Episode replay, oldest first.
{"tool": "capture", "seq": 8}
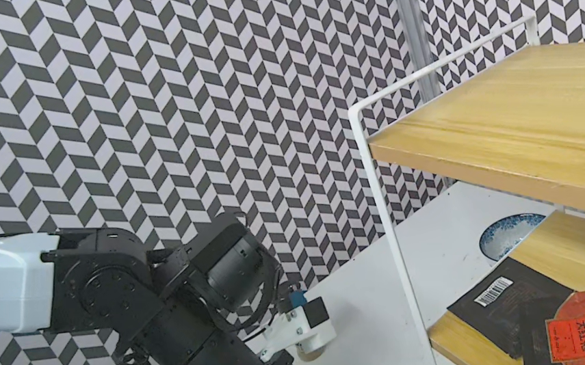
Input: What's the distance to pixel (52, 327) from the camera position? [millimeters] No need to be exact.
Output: around 395 mm
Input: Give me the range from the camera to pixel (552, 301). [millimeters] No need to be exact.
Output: around 329 mm
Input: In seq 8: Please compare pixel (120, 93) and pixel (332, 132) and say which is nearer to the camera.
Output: pixel (120, 93)
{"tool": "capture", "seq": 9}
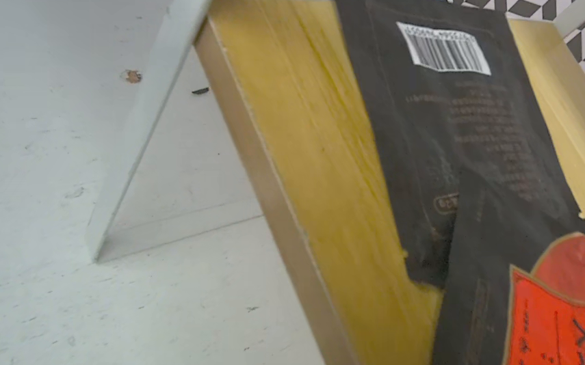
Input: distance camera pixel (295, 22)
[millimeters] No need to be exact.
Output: around 131 mm
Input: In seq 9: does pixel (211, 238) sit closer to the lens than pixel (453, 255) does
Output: no
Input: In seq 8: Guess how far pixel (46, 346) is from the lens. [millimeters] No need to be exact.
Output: around 705 mm
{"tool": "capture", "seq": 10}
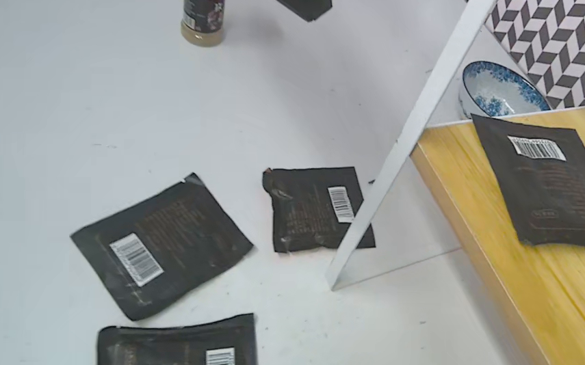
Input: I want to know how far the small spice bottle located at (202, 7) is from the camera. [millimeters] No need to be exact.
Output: around 458 mm
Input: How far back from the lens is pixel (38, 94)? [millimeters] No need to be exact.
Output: around 415 mm
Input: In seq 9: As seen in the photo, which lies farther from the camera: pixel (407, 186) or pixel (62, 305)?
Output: pixel (62, 305)
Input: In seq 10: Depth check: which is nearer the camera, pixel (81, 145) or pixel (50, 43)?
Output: pixel (81, 145)
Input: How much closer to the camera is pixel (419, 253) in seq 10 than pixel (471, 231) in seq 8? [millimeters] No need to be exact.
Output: 357 mm
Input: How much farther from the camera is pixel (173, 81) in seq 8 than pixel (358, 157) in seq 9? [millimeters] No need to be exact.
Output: 600 mm
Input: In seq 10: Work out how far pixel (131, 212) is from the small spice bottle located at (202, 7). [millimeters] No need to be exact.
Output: around 203 mm
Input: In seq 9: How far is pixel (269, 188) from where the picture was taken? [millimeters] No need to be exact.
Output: around 105 mm
